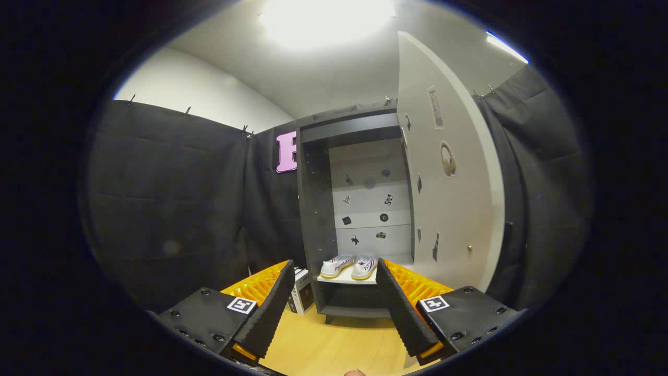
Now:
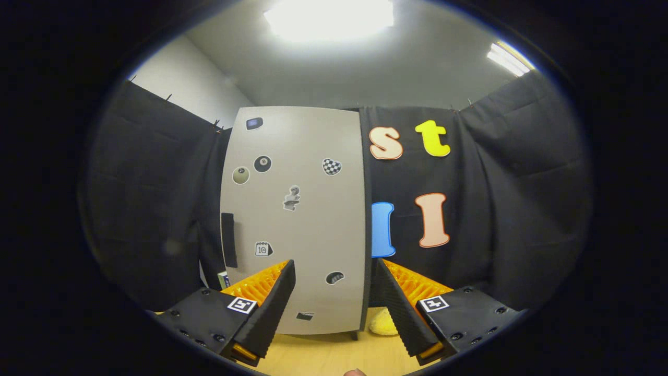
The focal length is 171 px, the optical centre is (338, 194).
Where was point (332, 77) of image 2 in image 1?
[349, 70]
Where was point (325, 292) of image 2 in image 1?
hidden
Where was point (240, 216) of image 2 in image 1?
moved
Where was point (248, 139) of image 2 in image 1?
moved
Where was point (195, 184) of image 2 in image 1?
[235, 192]
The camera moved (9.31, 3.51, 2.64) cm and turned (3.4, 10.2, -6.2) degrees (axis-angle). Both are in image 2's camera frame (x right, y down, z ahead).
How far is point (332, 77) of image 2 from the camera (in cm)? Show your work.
In image 1: (349, 70)
Lens distortion: too large to triangulate
Depth by eye ≈ 146.3 cm
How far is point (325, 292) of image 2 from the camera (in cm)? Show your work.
In image 1: hidden, so can't triangulate
Depth by eye ≈ 27.0 cm
